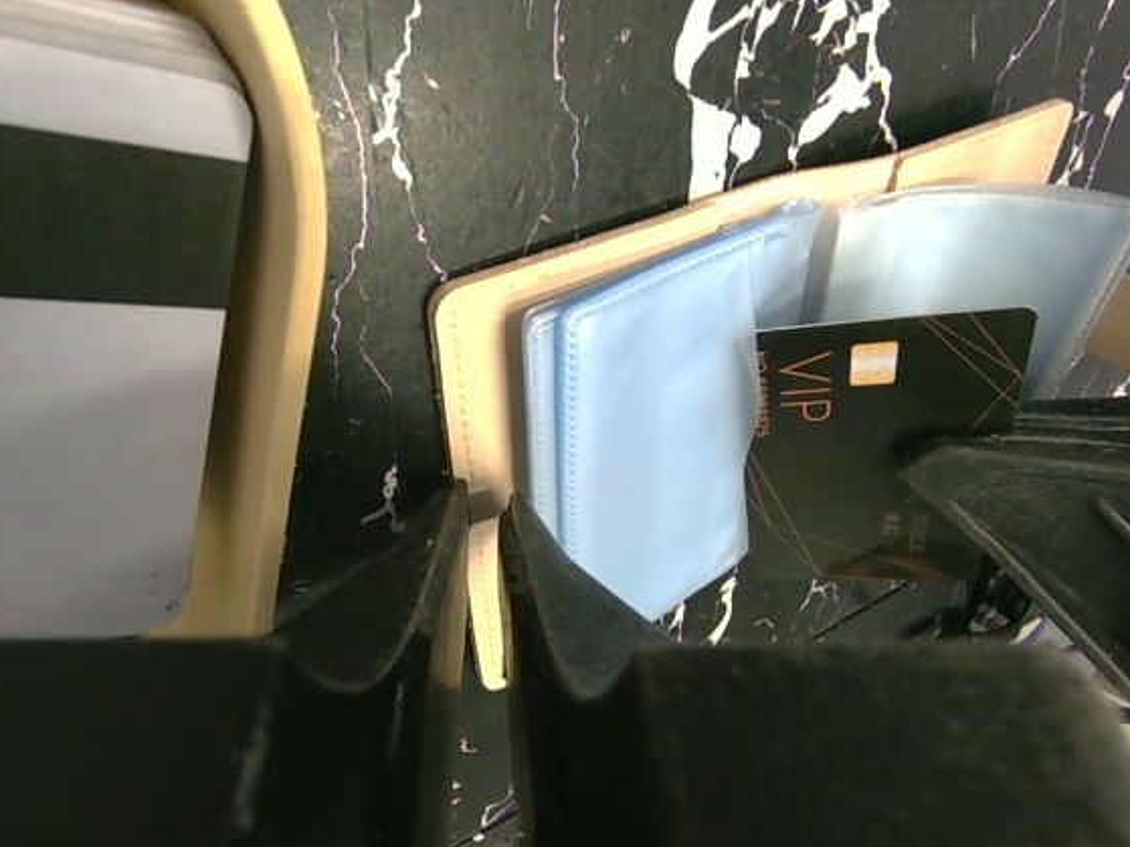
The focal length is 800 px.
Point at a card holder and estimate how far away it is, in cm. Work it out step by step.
Position in the image: (943, 249)
Edge pixels: (844, 214), (1101, 306)
Span in pixels = √((1101 − 844)² + (306 − 214)²) = 273 px
True span ≈ 5.7 cm
Depth = focal length × true span ÷ span in pixels = 800 × 5.7 ÷ 273 = 16.7 cm
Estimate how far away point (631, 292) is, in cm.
13.4
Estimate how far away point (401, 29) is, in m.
0.102
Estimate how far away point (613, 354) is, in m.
0.138
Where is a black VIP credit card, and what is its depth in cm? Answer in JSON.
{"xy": [858, 393], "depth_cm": 16.4}
